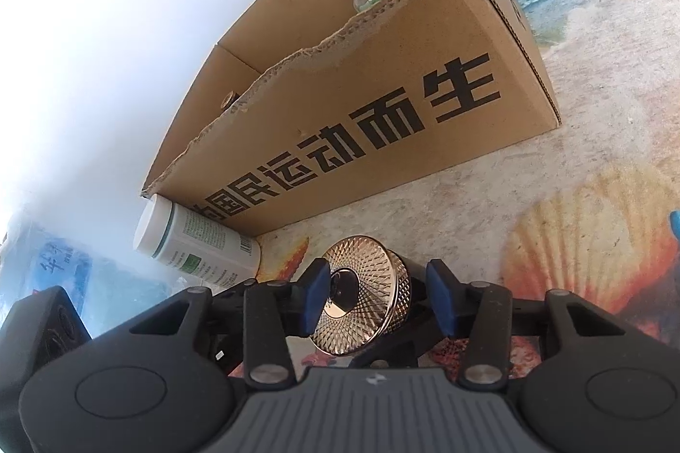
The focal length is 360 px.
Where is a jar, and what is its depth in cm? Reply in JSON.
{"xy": [367, 304], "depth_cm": 13.3}
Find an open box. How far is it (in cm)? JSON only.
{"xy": [372, 81], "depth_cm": 15.2}
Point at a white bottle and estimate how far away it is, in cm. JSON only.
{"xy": [197, 241], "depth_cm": 26.2}
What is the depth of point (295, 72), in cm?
14.9
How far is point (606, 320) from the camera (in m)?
0.068
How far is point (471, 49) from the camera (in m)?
0.132
